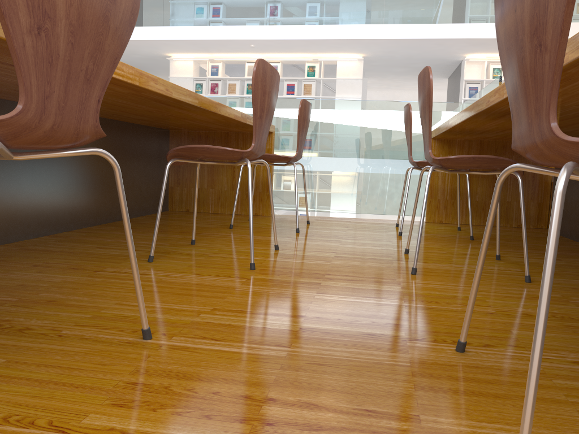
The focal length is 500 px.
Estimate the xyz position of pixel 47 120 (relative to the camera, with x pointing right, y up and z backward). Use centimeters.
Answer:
(-34, 14, -71)

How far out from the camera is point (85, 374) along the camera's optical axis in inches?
31.9

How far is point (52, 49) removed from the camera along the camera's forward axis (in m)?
0.68

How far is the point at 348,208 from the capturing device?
3449 millimetres

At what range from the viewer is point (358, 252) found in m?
2.06

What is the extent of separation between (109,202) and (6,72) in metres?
1.47

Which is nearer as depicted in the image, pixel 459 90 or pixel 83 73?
pixel 83 73

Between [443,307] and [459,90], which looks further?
[459,90]

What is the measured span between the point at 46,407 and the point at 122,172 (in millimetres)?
2274

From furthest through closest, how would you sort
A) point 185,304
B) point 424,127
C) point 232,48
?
1. point 232,48
2. point 424,127
3. point 185,304

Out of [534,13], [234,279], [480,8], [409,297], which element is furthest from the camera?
[480,8]

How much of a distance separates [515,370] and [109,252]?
57.0 inches

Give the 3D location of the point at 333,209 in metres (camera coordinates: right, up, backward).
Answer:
(0.31, 0.05, -3.46)

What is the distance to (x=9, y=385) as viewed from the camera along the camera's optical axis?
2.50 ft

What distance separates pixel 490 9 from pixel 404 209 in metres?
6.26

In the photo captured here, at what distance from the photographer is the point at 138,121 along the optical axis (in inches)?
110

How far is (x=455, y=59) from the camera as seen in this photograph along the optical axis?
8.97 meters

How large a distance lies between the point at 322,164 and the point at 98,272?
2.13 m

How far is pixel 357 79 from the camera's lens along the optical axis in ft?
29.6

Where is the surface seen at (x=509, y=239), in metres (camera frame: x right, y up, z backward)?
(1.17, -0.12, -2.66)

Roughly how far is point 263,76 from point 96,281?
835mm

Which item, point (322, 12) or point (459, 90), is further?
point (459, 90)

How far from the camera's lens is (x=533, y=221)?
3.24 metres
